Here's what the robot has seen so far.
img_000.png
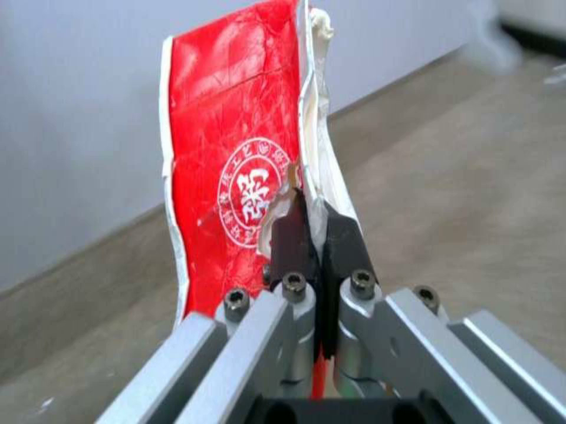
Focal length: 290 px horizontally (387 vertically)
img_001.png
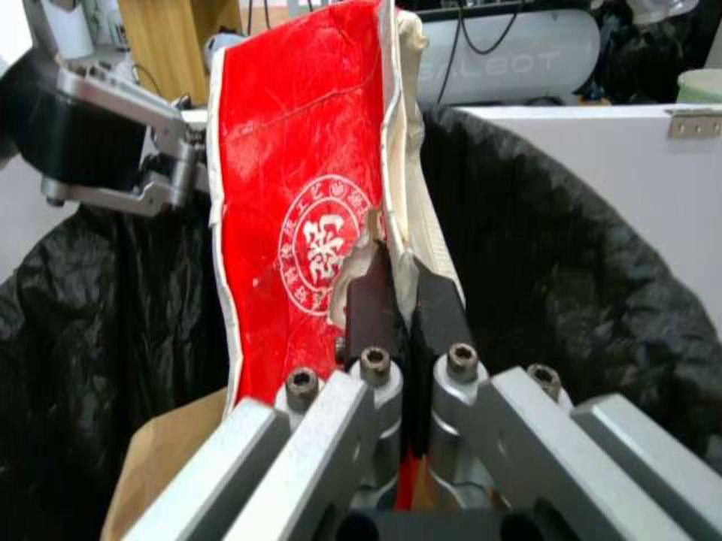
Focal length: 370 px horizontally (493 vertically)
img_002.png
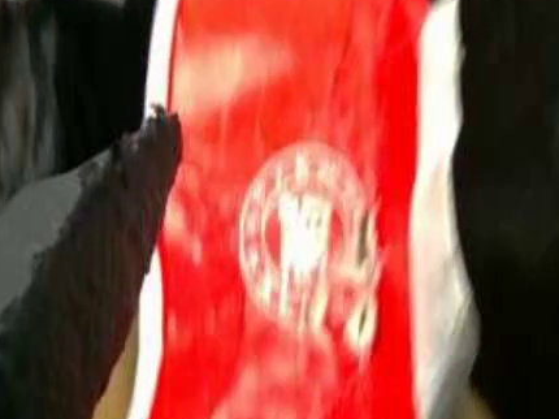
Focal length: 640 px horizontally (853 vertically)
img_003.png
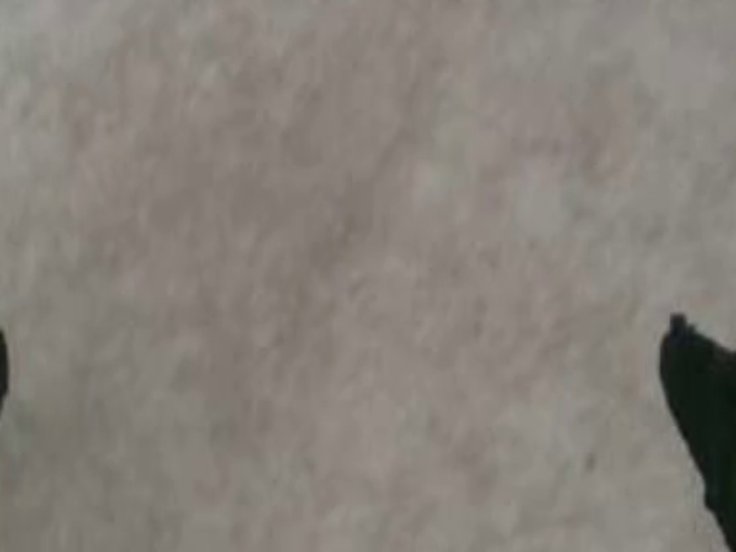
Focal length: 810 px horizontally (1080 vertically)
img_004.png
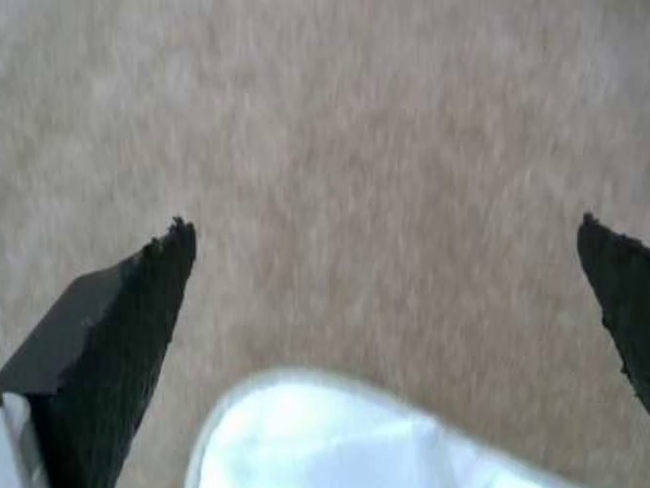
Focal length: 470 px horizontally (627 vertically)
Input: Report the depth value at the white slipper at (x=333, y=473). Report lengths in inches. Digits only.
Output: 9.9
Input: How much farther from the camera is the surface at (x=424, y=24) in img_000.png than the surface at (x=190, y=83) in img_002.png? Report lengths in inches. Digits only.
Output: 20.5
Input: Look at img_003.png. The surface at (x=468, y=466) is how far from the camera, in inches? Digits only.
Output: 15.5
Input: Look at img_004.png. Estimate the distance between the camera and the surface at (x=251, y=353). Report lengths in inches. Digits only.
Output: 12.5
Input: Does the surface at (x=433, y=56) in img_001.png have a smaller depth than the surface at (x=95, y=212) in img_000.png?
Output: no
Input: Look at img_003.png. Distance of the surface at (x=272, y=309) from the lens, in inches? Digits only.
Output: 17.0
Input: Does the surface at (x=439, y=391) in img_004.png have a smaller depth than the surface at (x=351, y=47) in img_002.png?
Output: no
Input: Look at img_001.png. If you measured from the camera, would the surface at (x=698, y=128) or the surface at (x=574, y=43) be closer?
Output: surface at (x=698, y=128)
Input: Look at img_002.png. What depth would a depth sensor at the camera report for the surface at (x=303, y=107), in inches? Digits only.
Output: 7.9
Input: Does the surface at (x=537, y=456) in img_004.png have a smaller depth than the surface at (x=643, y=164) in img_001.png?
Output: yes
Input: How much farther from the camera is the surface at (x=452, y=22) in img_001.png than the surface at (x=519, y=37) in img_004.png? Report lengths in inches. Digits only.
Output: 15.0
